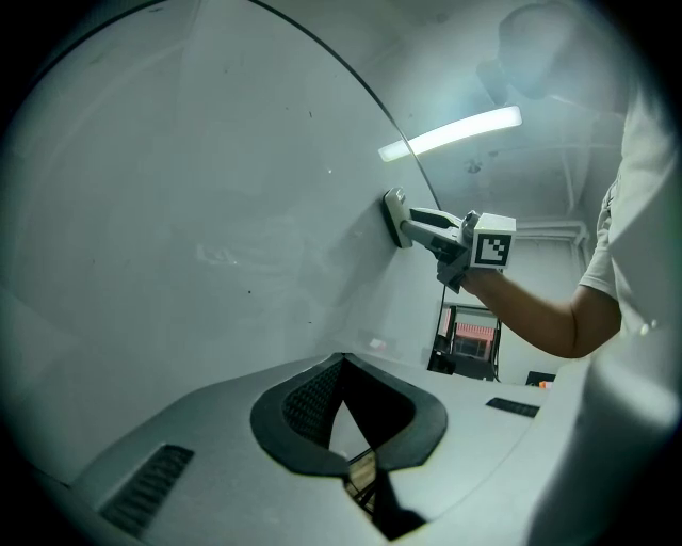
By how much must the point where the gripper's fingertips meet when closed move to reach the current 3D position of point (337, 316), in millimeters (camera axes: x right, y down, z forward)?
(-14, 6, 111)

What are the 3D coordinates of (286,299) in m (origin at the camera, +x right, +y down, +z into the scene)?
(-0.060, 0.028, 0.169)

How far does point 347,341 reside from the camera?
9.34 inches

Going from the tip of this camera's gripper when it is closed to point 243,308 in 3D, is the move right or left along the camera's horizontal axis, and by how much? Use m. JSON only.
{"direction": "left", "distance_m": 0.101}

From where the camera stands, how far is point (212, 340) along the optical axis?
0.117 metres

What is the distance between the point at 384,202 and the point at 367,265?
0.126 m

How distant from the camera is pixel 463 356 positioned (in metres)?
1.751

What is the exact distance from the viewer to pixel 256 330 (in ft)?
0.479

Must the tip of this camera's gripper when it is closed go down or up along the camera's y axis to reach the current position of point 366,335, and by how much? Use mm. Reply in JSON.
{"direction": "down", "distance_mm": 54}

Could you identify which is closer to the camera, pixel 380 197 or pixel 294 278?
pixel 294 278

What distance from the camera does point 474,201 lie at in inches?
68.28

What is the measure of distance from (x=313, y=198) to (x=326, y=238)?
5.3 cm

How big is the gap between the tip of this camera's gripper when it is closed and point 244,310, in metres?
0.106

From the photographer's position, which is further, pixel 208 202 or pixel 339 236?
pixel 339 236

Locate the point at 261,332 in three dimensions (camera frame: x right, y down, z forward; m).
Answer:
(-0.081, 0.060, 0.149)

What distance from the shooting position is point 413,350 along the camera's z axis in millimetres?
443

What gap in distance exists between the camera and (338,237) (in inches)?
8.62

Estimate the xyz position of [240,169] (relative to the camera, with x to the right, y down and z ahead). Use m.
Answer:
(-0.100, -0.104, 0.127)

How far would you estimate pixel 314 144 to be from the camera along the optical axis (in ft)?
0.604

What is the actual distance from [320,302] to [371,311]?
11.4 centimetres

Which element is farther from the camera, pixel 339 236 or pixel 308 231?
pixel 339 236

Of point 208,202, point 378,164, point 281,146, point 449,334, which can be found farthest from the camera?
point 449,334

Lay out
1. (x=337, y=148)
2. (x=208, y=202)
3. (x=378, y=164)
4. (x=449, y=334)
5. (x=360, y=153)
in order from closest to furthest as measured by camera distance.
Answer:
(x=208, y=202), (x=337, y=148), (x=360, y=153), (x=378, y=164), (x=449, y=334)

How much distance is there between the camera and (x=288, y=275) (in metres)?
0.170

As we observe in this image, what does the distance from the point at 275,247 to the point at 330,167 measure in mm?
142

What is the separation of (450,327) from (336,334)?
280.4 cm

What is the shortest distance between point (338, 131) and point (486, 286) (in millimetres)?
365
